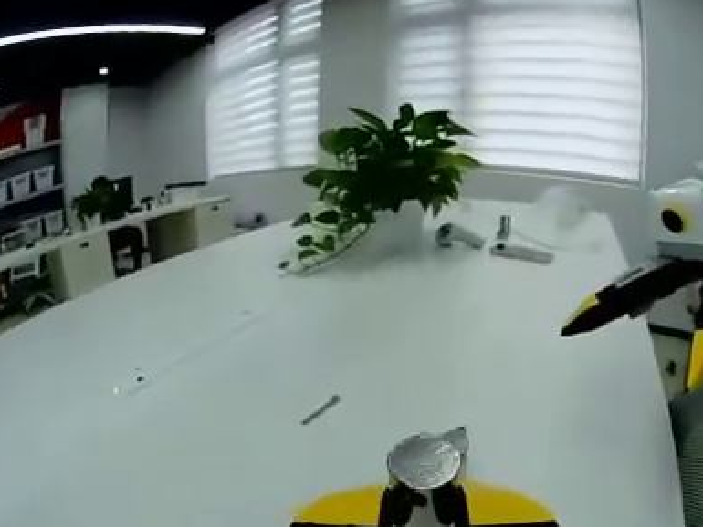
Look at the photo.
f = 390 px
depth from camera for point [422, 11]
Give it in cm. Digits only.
237.7
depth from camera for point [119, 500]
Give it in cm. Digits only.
24.0
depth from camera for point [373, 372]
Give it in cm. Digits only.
41.9
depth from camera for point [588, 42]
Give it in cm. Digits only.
179.8
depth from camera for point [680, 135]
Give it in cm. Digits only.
156.7
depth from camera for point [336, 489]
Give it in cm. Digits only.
25.8
